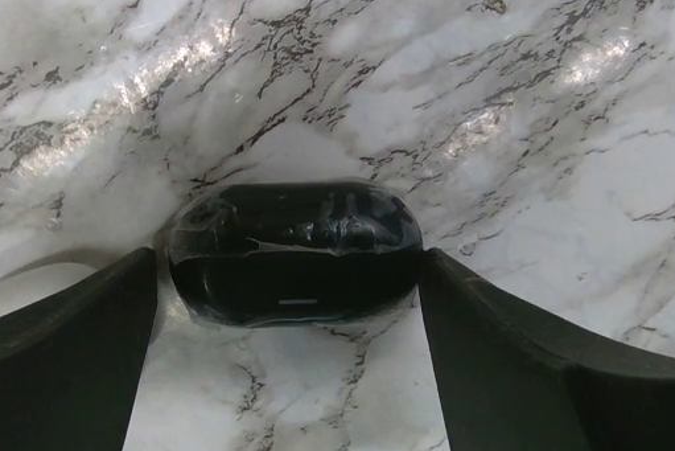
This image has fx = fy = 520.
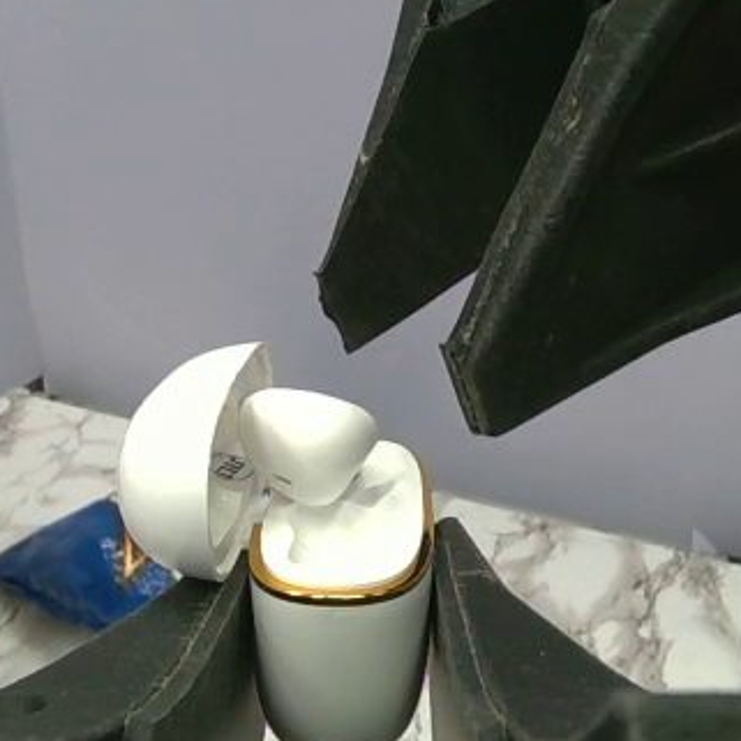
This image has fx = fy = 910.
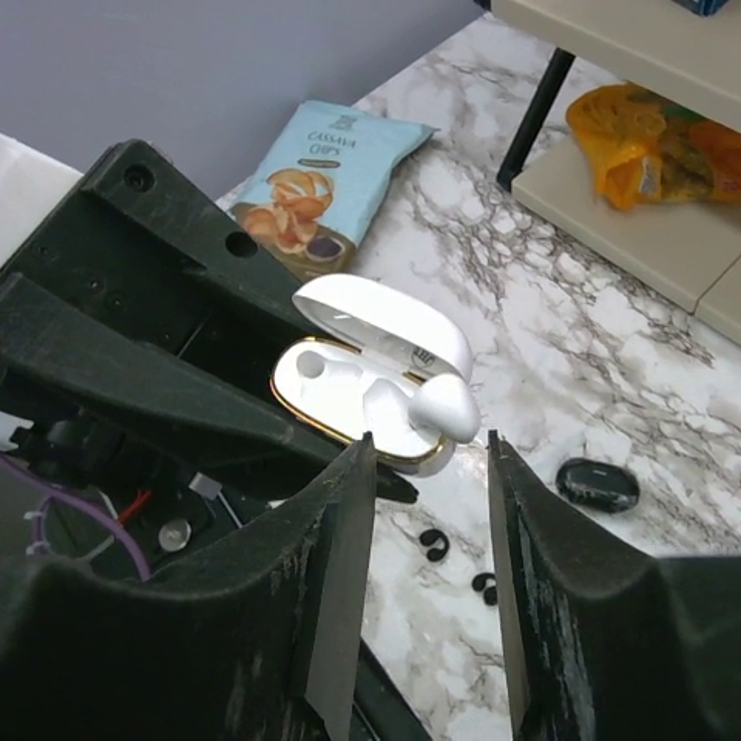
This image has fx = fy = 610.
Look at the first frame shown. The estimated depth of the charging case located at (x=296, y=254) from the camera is 5 in.
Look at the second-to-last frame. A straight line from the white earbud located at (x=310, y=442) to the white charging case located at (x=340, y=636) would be 1 in long.
